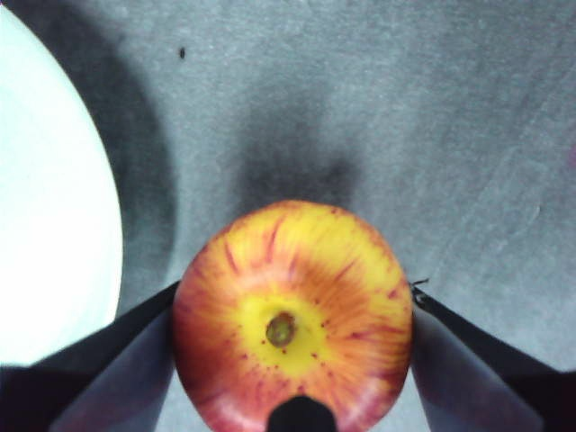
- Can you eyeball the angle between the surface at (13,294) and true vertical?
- Approximately 87 degrees
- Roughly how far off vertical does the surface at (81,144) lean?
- Approximately 54 degrees
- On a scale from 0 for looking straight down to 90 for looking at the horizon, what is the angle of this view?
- Approximately 5 degrees
